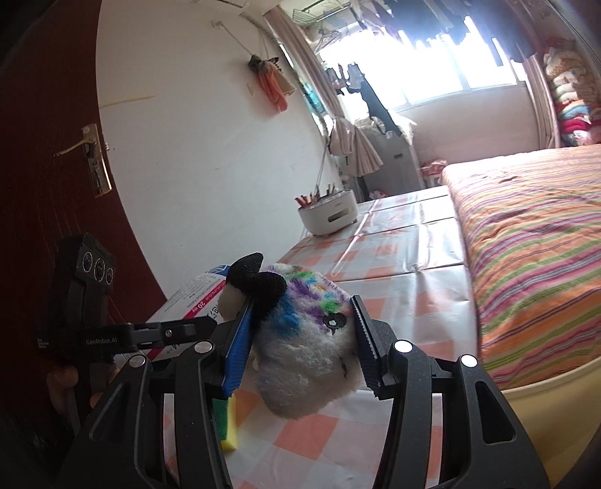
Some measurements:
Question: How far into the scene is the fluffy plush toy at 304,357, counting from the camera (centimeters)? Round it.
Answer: Around 9 cm

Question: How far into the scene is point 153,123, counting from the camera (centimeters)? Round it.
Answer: Around 62 cm

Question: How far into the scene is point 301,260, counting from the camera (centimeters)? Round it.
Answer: Around 69 cm

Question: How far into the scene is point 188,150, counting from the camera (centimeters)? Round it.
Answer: Around 74 cm

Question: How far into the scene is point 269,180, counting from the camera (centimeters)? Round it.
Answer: Around 109 cm

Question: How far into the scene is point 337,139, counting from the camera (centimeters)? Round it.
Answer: Around 163 cm

